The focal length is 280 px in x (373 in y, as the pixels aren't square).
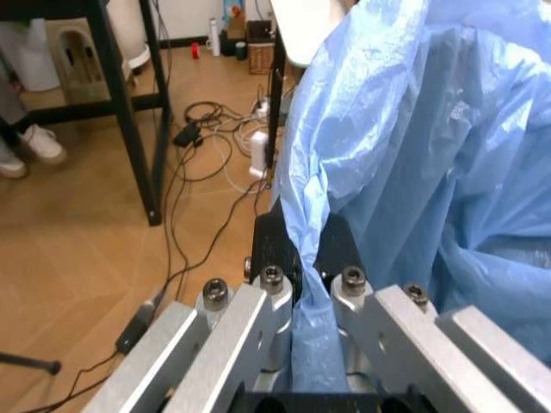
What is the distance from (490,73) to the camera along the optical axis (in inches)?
5.19

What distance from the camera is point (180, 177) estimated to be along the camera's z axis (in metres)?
1.442

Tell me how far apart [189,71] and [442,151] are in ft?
7.623

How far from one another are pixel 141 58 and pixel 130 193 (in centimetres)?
119.5

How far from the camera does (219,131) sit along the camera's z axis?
1690 mm

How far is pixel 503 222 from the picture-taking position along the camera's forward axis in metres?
0.154

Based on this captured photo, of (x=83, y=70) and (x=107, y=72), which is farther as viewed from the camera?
(x=83, y=70)

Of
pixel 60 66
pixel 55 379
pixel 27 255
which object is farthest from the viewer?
pixel 60 66

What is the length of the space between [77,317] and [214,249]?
0.521 meters

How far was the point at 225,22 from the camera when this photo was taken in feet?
7.714

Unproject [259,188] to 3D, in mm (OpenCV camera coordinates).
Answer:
(-70, -70, 1387)

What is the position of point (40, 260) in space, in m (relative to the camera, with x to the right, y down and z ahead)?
(-0.971, 0.164, 1.145)

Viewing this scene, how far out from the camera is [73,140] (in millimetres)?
1655

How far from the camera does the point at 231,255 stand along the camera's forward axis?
1.150m

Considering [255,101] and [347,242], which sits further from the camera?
[255,101]

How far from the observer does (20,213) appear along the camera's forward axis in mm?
1308

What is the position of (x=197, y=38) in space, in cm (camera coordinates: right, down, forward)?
(-68.7, -114.5, 249.7)

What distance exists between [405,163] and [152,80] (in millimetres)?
2328

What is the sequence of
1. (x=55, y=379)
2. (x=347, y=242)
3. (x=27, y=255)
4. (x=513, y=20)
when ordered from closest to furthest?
1. (x=347, y=242)
2. (x=513, y=20)
3. (x=55, y=379)
4. (x=27, y=255)

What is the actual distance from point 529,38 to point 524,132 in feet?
0.113

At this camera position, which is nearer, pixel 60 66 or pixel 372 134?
pixel 372 134

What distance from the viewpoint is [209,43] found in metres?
2.388

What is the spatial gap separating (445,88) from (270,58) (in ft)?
6.877
